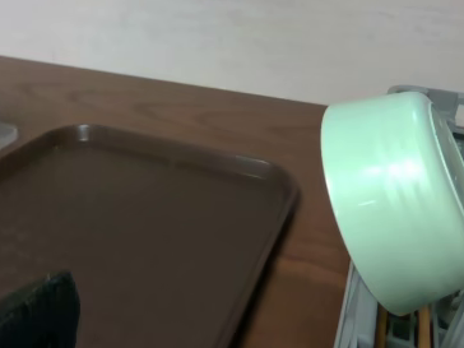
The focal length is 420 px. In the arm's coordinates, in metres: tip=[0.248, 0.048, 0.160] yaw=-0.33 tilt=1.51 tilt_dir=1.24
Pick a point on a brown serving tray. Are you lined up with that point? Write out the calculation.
Brown serving tray: pixel (153, 213)
Where the gripper would land, going straight down: below the image
Offset right in the image ≈ -0.106 m
Offset up in the image ≈ 0.239 m
Image right, in the arm's axes = (cos(yaw), sin(yaw)) = (cos(-0.33), sin(-0.33)) = (0.946, -0.324)
Image up, in the arm's axes = (-sin(yaw), cos(yaw)) = (0.324, 0.946)
Move = offset right × image right + offset up × image up = -0.106 × (0.946, -0.324) + 0.239 × (0.324, 0.946) = (-0.023, 0.260) m
New position = tip + move = (0.248, 0.048) + (-0.023, 0.260) = (0.225, 0.308) m
Distance to move = √((-0.023)² + 0.260²) = 0.261 m
Lined up (within 0.02 m)? 0.261 ≥ 0.02, so no
